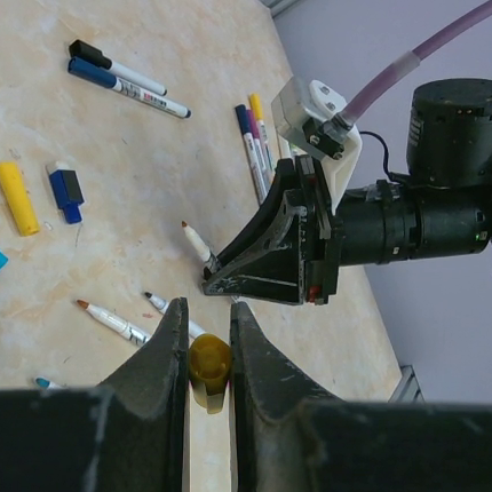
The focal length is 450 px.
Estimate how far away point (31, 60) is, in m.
0.303
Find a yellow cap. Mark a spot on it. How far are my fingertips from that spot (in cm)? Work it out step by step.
Where the fingertips would meet: pixel (213, 312), depth ≈ 14.9 cm
Yellow cap: pixel (7, 173), depth ≈ 24.7 cm
Ahead = object depth - fingertip depth = 24.7 - 14.9 = 9.8 cm
Right of the fingertips ≈ -11.4 cm
Down from the fingertips ≈ -6.4 cm
Straight-line distance = √(ahead² + right² + down²) = √(9.8² + (-11.4)² + (-6.4)²) = 16.3 cm
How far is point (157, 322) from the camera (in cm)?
32.0
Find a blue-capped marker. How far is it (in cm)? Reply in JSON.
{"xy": [79, 68], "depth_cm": 32.7}
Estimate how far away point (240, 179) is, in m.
0.503
